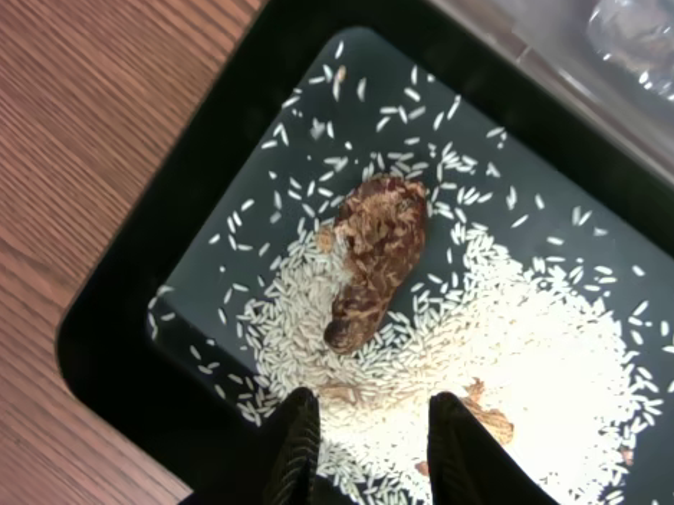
Operator: You're looking through the wrist camera. How would you move to aim straight at the brown food scrap at 381,212? I need it in m.
Robot: 0.003 metres right, 0.009 metres up
Operator: You're looking through the wrist camera. How would you move to aim straight at the silver wrapper at 643,36? I need it in m.
Robot: 0.087 metres right, 0.068 metres up
Operator: How far past the fingertips, in the pointing direction, is the silver wrapper at 643,36? I need it in m.
Robot: 0.093 metres
Operator: what's the forward distance to the brown food scrap at 381,212 from the fingertips along the approach axis
I need it in m.
Robot: 0.088 metres
